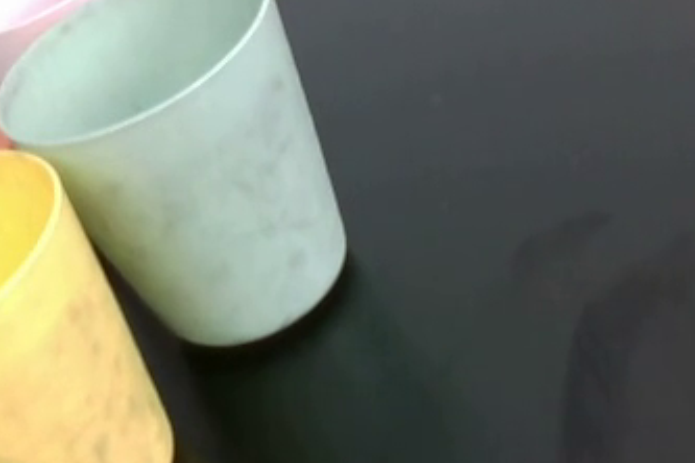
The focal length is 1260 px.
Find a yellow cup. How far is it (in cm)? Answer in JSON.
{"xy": [30, 411], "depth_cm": 27.8}
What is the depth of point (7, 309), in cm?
25.9
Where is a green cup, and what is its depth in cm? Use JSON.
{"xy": [113, 84], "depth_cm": 36.1}
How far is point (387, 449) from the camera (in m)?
0.304
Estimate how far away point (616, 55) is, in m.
0.383
